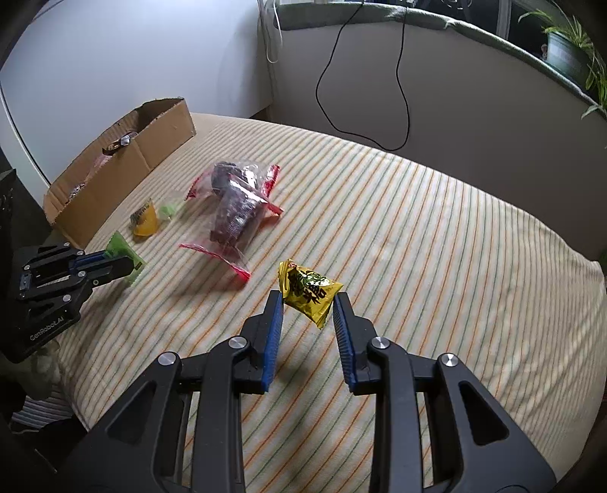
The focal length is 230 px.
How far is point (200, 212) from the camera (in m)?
0.21
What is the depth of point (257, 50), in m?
0.47
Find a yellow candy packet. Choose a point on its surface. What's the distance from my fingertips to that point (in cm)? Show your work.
Where the fingertips would meet: pixel (306, 304), depth ≈ 12.9 cm
Yellow candy packet: pixel (309, 290), depth ≈ 11.8 cm
Ahead = object depth - fingertip depth = 11.8 - 12.9 = -1.1 cm
Right of the fingertips ≈ 0.1 cm
Down from the fingertips ≈ -1.1 cm
Total distance = √(ahead² + right² + down²) = √((-1.1)² + 0.1² + (-1.1)²) = 1.6 cm
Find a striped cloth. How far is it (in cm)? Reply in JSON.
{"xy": [417, 235], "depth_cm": 17.4}
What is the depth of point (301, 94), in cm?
54.0
